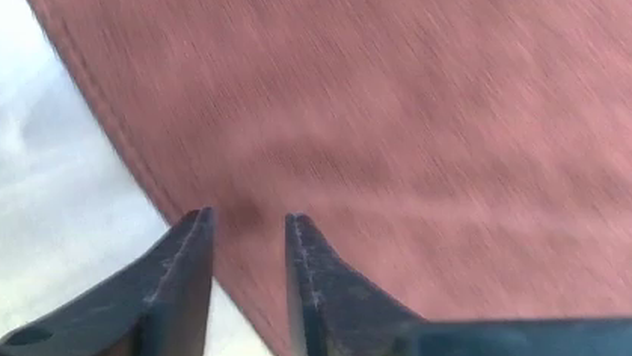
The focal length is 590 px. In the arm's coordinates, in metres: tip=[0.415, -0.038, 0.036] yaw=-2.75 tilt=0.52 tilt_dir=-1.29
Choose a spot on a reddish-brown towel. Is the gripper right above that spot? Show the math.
Reddish-brown towel: at (439, 20)
Going straight down, the gripper lands at: (246, 193)
Offset right in the image ≈ 0.050 m
Offset up in the image ≈ 0.048 m
Image right, in the arm's axes = (cos(yaw), sin(yaw)) = (cos(-2.75), sin(-2.75)) = (-0.924, -0.382)
Image up, in the arm's axes = (-sin(yaw), cos(yaw)) = (0.382, -0.924)
Move = offset right × image right + offset up × image up = 0.050 × (-0.924, -0.382) + 0.048 × (0.382, -0.924) = (-0.028, -0.063) m
Target = tip + move = (0.415, -0.038) + (-0.028, -0.063) = (0.387, -0.101) m
Length of the move = √((-0.028)² + (-0.063)²) = 0.069 m
Lined up (within 0.02 m)? 0.069 ≥ 0.02, so no
